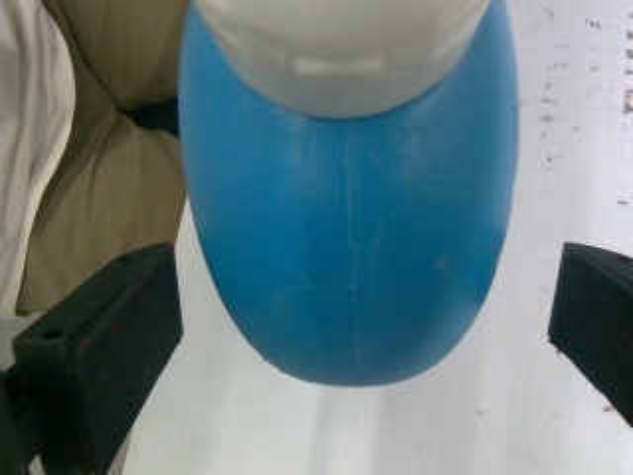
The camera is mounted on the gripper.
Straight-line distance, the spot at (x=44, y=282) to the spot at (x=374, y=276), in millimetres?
Around 361 mm.

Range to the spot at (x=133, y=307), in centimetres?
Around 7.6 cm.

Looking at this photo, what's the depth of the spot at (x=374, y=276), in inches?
Around 2.2 in.

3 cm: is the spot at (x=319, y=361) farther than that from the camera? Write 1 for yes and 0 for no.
1

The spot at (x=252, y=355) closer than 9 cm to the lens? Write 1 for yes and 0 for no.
0

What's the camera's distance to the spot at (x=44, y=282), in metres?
Around 0.340 m.

